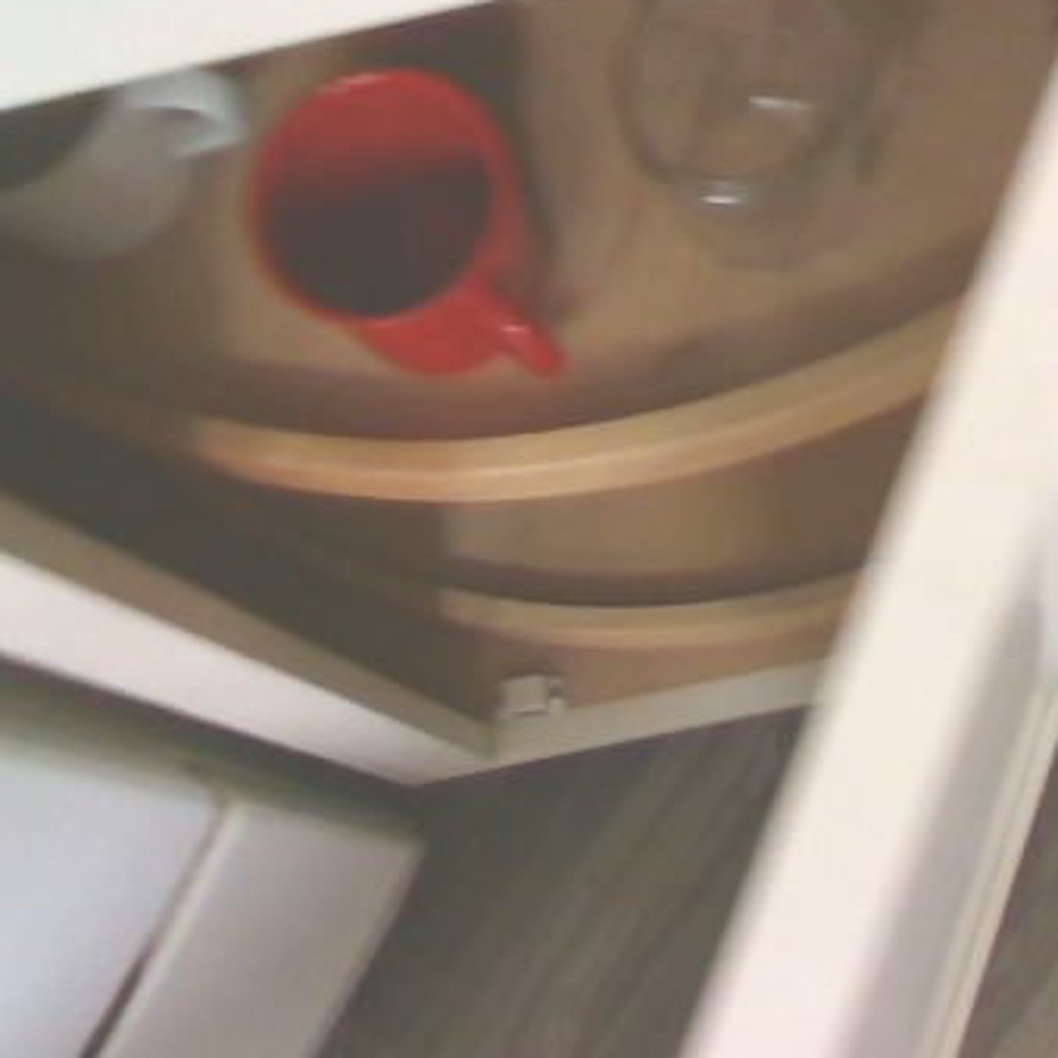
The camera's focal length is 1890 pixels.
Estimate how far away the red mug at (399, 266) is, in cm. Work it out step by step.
Physical size ≈ 10.1 cm
Opposite edges: (353, 77), (426, 374)
Apparent size = sqrt((426 - 353)^2 + (374 - 77)^2) = 306 px
Depth = focal length * physical size / apparent size = 1890 * 10.1 / 306 = 62.4 cm
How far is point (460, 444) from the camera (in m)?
0.664
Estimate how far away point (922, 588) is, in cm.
28.6
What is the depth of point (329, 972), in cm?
98.4
